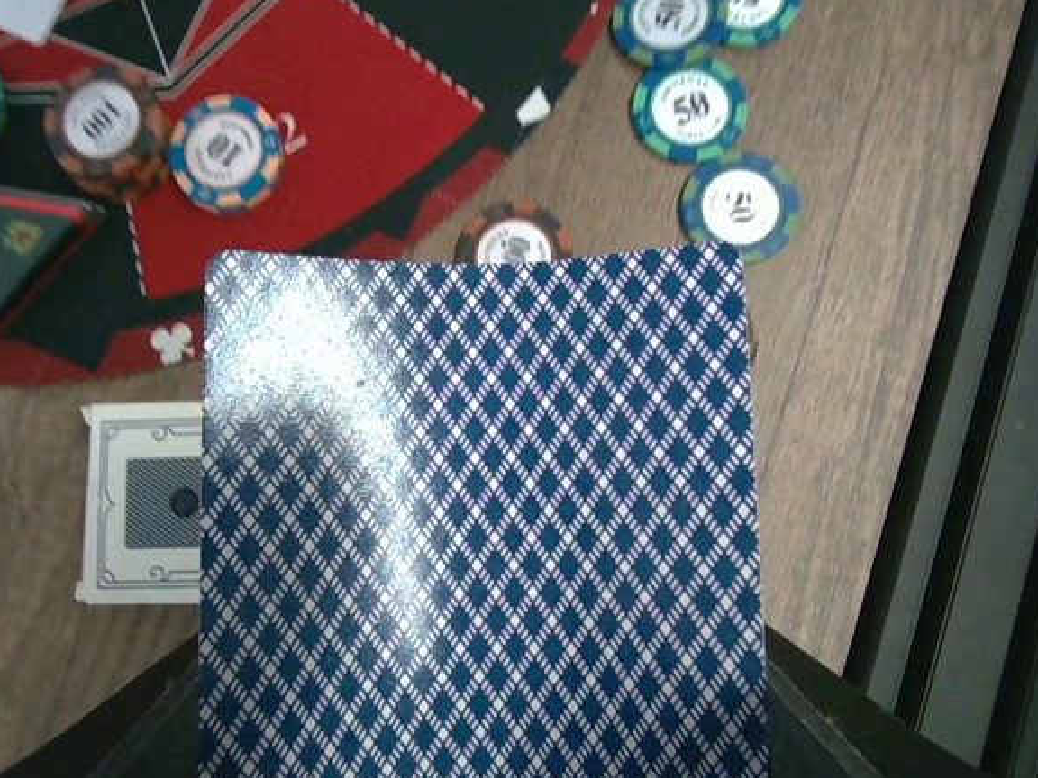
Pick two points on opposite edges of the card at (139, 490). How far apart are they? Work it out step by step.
True size ≈ 6.4 cm
Edges: (137, 603), (141, 403)
Size in the image = √((141 − 137)² + (603 − 403)²) = 200 px
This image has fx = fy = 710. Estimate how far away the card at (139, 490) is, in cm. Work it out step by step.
Depth = focal length × true size ÷ size in the image = 710 × 6.4 ÷ 200 = 22.7 cm
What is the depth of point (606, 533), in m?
0.074
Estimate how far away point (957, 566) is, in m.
0.228
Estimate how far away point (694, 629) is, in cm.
7.2
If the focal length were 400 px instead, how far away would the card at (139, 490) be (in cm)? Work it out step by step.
Depth = focal length × true size ÷ size in the image = 400 × 6.4 ÷ 200 = 12.8 cm
